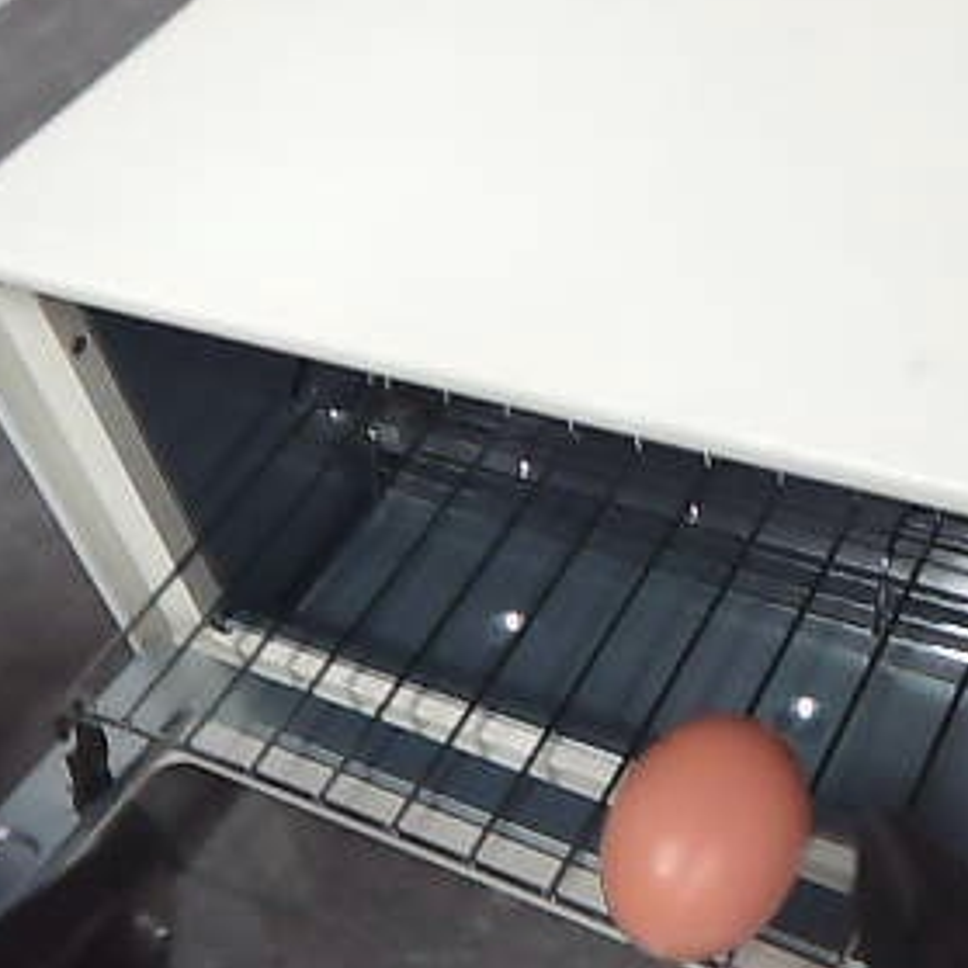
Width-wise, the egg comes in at 5cm.
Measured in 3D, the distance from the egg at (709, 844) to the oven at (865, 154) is 15cm.
